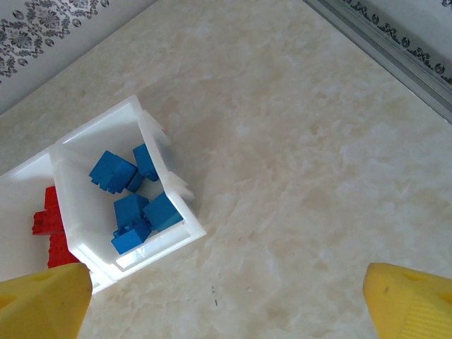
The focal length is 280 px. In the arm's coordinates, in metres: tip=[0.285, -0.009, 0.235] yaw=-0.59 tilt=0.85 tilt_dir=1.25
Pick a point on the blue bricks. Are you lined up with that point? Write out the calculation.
Blue bricks: pixel (131, 198)
Spot straight below the gripper: (289, 275)
Error right in the picture ≈ -0.180 m
Error up in the picture ≈ 0.091 m
Picture right, in the arm's axes = (cos(yaw), sin(yaw)) = (cos(-0.59), sin(-0.59)) = (0.831, -0.556)
Picture up, in the arm's axes = (-sin(yaw), cos(yaw)) = (0.556, 0.831)
Move = error right × picture right + error up × picture up = -0.180 × (0.831, -0.556) + 0.091 × (0.556, 0.831) = (-0.099, 0.176) m
Goal = tip + move = (0.285, -0.009) + (-0.099, 0.176) = (0.186, 0.167) m
Length of the move = √((-0.099)² + 0.176²) = 0.202 m
Lined up (within 0.02 m)? 0.202 ≥ 0.02, so no
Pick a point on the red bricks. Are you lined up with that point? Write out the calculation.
Red bricks: pixel (51, 226)
Spot straight below the gripper: (289, 275)
Error right in the picture ≈ -0.307 m
Error up in the picture ≈ 0.064 m
Picture right, in the arm's axes = (cos(yaw), sin(yaw)) = (cos(-0.59), sin(-0.59)) = (0.831, -0.556)
Picture up, in the arm's axes = (-sin(yaw), cos(yaw)) = (0.556, 0.831)
Move = error right × picture right + error up × picture up = -0.307 × (0.831, -0.556) + 0.064 × (0.556, 0.831) = (-0.220, 0.224) m
Goal = tip + move = (0.285, -0.009) + (-0.220, 0.224) = (0.065, 0.215) m
Length of the move = √((-0.220)² + 0.224²) = 0.314 m
Lined up (within 0.02 m)? 0.314 ≥ 0.02, so no
